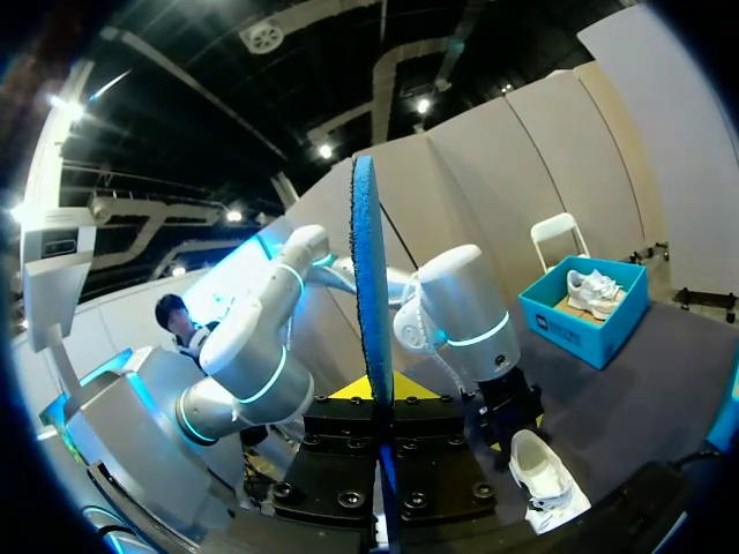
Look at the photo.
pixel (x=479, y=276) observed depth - 0.29 meters.
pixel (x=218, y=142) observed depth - 2.76 meters.
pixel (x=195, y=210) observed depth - 3.54 meters.
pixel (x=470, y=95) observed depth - 3.63 meters.
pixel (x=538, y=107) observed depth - 1.30 meters.
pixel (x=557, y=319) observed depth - 0.56 meters.
